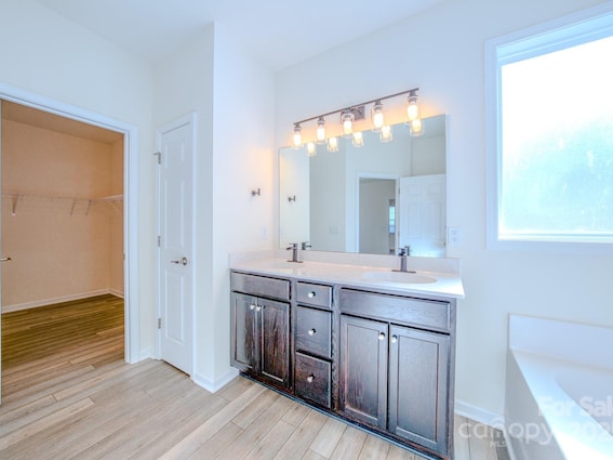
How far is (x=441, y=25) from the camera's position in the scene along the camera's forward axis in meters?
1.77

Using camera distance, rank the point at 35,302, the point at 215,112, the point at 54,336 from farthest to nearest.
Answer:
the point at 35,302 > the point at 54,336 > the point at 215,112

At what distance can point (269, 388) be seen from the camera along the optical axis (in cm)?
198

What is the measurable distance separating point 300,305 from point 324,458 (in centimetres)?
81

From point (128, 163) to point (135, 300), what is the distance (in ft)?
4.08

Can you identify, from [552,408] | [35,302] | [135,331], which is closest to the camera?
[552,408]

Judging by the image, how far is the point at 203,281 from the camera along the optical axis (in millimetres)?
2034

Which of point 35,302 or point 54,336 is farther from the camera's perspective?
point 35,302

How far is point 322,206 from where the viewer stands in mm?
2381

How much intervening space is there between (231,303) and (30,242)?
3.78 meters

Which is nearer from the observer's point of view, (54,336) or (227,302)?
(227,302)

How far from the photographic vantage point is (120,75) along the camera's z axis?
7.45ft

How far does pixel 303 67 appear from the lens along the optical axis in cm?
240

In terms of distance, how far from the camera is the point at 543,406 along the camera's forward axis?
3.52ft

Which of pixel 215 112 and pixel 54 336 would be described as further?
pixel 54 336

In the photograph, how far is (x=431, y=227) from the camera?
6.05 ft

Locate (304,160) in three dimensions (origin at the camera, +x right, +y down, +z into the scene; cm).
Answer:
(-2, -66, 246)

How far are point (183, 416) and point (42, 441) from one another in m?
0.74

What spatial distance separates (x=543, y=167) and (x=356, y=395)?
1803 mm

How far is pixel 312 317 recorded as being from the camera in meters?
1.69

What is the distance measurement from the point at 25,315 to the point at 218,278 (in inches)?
135

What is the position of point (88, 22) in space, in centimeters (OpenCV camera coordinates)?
(-168, -160, 197)

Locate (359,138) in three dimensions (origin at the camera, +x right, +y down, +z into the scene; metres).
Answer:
(0.43, -0.75, 2.11)
